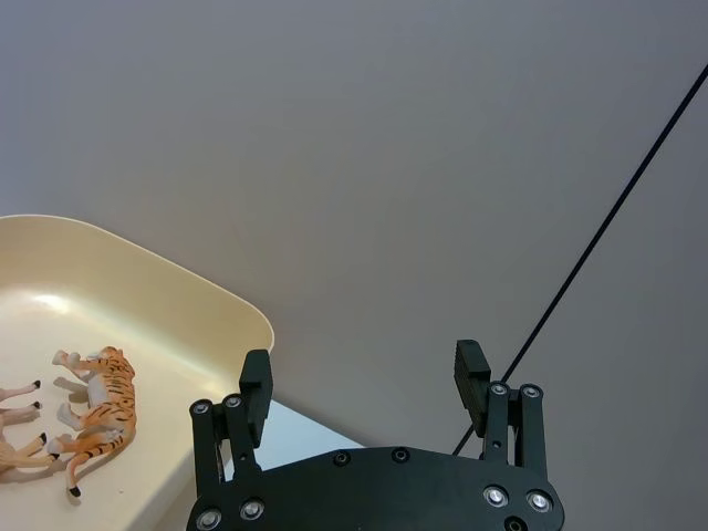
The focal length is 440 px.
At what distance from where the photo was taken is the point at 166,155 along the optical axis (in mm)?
346

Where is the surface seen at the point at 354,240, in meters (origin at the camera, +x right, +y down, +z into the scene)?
(0.003, -0.019, 0.328)

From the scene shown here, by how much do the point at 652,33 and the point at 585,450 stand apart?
0.944ft

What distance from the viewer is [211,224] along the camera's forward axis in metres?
0.357

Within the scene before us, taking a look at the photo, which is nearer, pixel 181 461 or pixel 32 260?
pixel 181 461

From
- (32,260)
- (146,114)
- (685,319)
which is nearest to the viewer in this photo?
(685,319)

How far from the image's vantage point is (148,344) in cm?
38.8

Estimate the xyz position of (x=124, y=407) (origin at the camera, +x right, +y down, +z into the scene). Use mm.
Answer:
(-159, 99, 303)

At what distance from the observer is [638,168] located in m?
0.266

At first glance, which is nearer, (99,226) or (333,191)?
(333,191)

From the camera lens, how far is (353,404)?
0.379 metres

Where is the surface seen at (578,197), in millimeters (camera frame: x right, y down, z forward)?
(146, -44, 277)

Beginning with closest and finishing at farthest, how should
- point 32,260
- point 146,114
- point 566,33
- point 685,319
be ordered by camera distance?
point 566,33
point 685,319
point 146,114
point 32,260

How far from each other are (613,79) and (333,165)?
181 millimetres

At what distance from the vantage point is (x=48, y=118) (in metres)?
0.364

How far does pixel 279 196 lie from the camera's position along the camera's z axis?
332 mm

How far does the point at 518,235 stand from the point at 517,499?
22.1cm

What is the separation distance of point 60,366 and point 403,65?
339 mm

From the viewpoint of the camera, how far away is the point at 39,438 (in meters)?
0.280

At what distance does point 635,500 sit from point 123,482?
375mm

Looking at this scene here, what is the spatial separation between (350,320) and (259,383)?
20.0 cm

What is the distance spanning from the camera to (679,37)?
240mm

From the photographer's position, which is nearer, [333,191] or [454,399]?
[333,191]
